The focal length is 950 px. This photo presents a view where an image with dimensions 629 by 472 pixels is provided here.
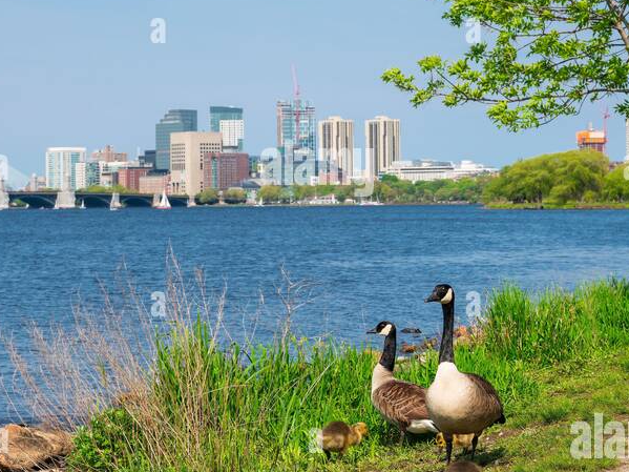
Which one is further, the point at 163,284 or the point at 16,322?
the point at 163,284

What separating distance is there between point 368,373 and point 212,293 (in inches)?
948

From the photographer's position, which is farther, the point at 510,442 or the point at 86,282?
the point at 86,282

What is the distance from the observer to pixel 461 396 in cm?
936

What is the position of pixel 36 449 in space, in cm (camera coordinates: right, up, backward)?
(-483, -369, -1652)

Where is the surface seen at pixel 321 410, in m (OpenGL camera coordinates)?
(0.10, -2.45, -13.35)

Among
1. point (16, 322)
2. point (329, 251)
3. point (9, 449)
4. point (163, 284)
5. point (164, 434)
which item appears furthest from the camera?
point (329, 251)

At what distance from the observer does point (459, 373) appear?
9586mm

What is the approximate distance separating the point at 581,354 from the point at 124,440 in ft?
27.5

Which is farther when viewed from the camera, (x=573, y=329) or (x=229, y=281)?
(x=229, y=281)

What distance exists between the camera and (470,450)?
10848 millimetres

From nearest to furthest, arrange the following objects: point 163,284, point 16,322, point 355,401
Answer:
point 355,401
point 16,322
point 163,284

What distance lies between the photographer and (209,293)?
132 ft

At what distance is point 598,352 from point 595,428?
17.5 feet

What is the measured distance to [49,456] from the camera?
13721mm

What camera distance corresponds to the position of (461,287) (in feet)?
143

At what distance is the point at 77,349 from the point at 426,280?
1417 inches

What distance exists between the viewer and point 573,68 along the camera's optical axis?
877 inches

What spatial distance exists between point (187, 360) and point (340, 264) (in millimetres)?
51234

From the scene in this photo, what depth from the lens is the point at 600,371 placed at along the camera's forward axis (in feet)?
49.5

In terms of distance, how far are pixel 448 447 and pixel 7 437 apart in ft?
31.9

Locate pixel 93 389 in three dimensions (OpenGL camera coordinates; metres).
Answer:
(-2.82, -1.96, -12.16)

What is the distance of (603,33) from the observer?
2221cm
